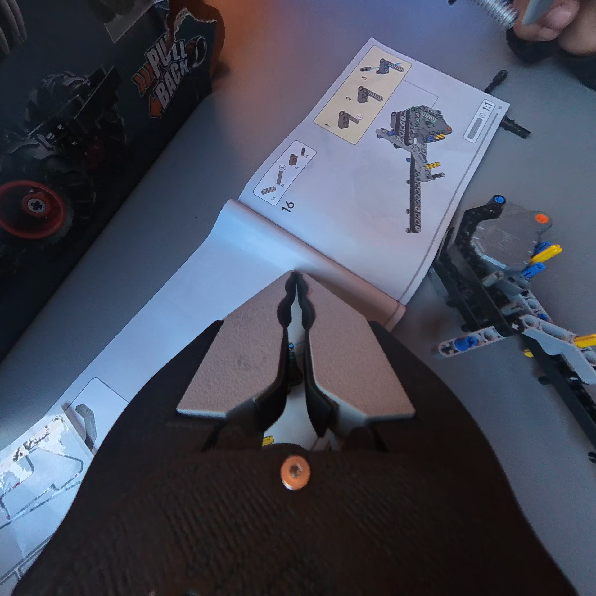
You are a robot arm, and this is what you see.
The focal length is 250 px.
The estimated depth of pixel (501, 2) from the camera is 12.2 centimeters.
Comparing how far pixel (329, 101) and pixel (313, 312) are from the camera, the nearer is pixel (313, 312).
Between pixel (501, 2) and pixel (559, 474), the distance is 24.8 centimeters.
